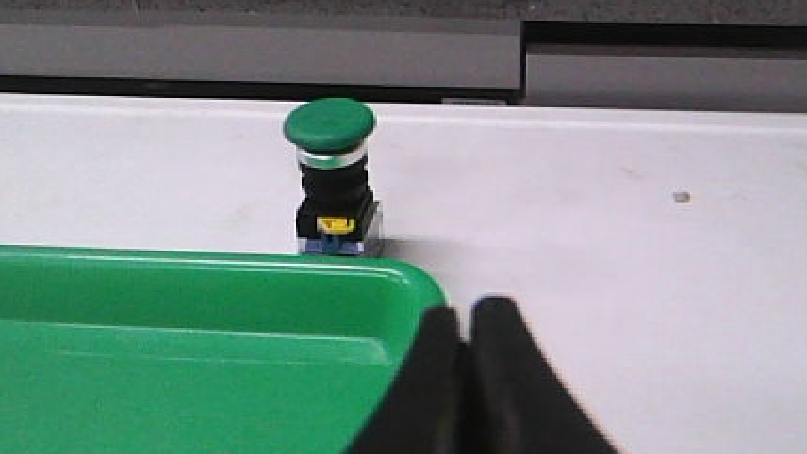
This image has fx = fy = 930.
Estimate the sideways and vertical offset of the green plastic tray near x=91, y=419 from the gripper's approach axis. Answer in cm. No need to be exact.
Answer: 14 centimetres to the left / 15 centimetres down
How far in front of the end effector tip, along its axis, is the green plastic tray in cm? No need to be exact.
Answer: 18 centimetres
